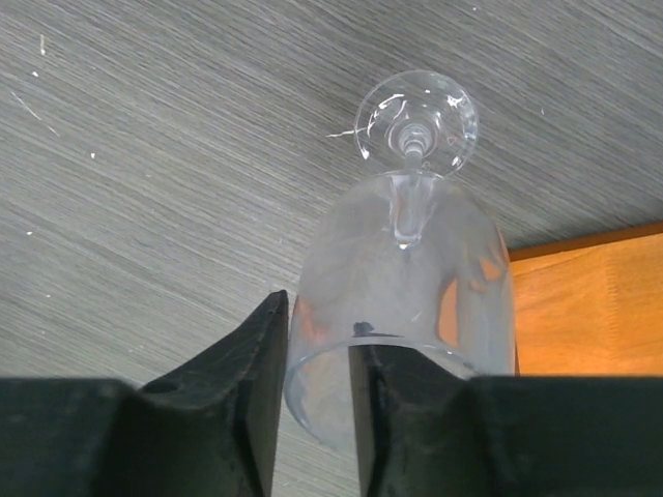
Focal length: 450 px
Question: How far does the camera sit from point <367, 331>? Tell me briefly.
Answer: Point <367, 331> appears at a camera distance of 0.11 meters.

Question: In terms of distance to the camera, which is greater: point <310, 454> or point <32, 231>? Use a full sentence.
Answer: Given point <310, 454> and point <32, 231>, the farther one from the lens is point <310, 454>.

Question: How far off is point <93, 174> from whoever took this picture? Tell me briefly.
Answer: The scene depth at point <93, 174> is 0.28 meters.

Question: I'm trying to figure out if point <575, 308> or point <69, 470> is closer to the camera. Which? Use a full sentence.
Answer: Of point <575, 308> and point <69, 470>, nearest the camera position is point <69, 470>.

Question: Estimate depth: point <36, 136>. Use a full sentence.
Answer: From the look of it, point <36, 136> is 0.27 meters from the camera.

